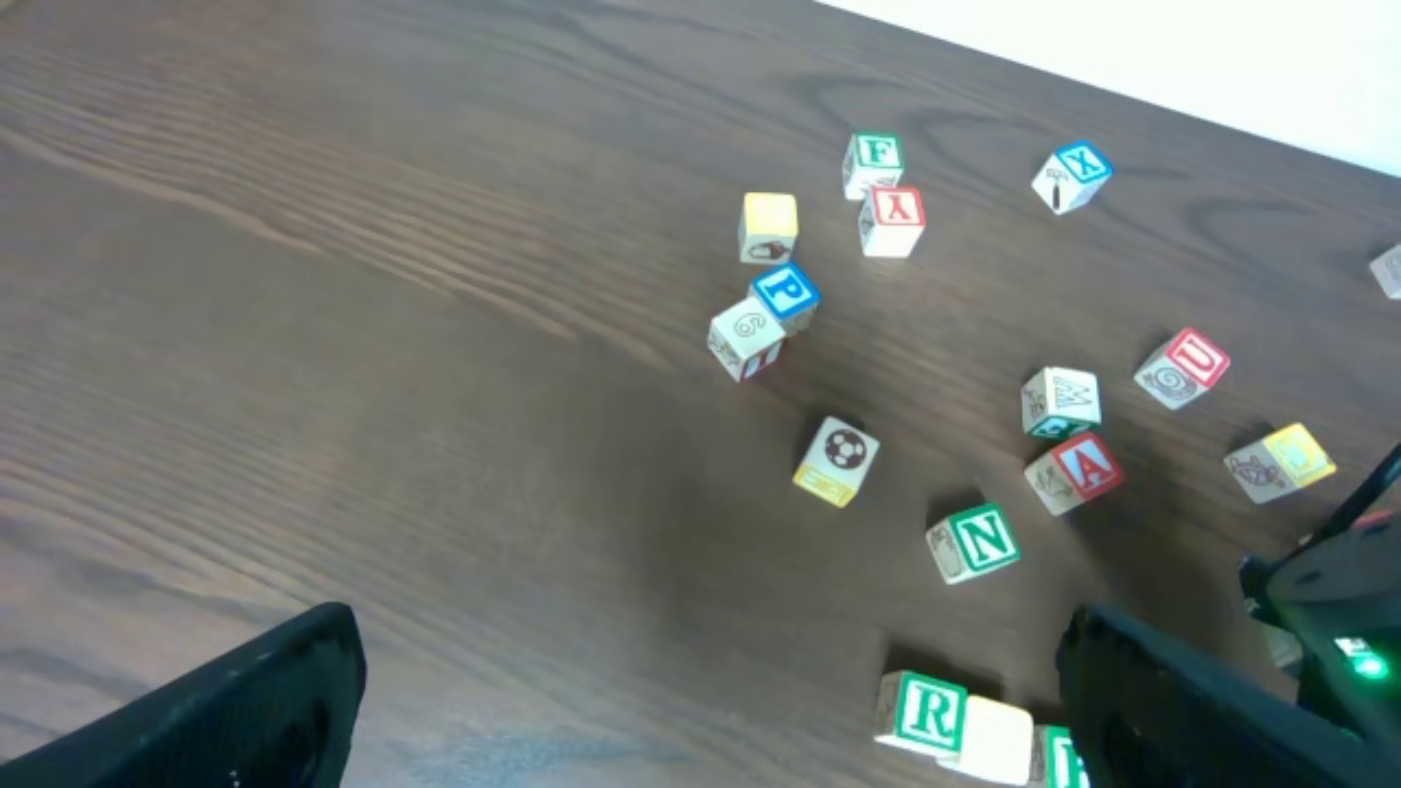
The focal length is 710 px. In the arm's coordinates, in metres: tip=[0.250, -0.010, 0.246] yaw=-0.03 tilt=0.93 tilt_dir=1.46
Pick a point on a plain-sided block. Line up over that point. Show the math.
Plain-sided block: pixel (839, 458)
Going straight down, the gripper lands at: (638, 720)
Error right in the image: about 0.092 m
Error up in the image: about 0.120 m
Image right, in the arm's axes = (cos(yaw), sin(yaw)) = (cos(-0.03), sin(-0.03)) = (1.000, -0.030)
Image up, in the arm's axes = (-sin(yaw), cos(yaw)) = (0.030, 1.000)
Move = error right * image right + error up * image up = 0.092 * (1.000, -0.030) + 0.120 * (0.030, 1.000) = (0.096, 0.117) m
Target = tip + move = (0.250, -0.010) + (0.096, 0.117) = (0.346, 0.107) m
Distance to move = sqrt(0.096^2 + 0.117^2) = 0.151 m
Lined up to begin with (within 0.02 m)? 0.151 >= 0.02, so no
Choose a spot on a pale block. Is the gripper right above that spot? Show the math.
Pale block: pixel (771, 209)
Going straight down, the gripper lands at: (638, 720)
Error right in the image: about 0.063 m
Error up in the image: about 0.275 m
Image right, in the arm's axes = (cos(yaw), sin(yaw)) = (cos(-0.03), sin(-0.03)) = (1.000, -0.030)
Image up, in the arm's axes = (-sin(yaw), cos(yaw)) = (0.030, 1.000)
Move = error right * image right + error up * image up = 0.063 * (1.000, -0.030) + 0.275 * (0.030, 1.000) = (0.071, 0.273) m
Target = tip + move = (0.250, -0.010) + (0.071, 0.273) = (0.321, 0.263) m
Distance to move = sqrt(0.071^2 + 0.273^2) = 0.282 m
Lined up (within 0.02 m)? 0.282 >= 0.02, so no
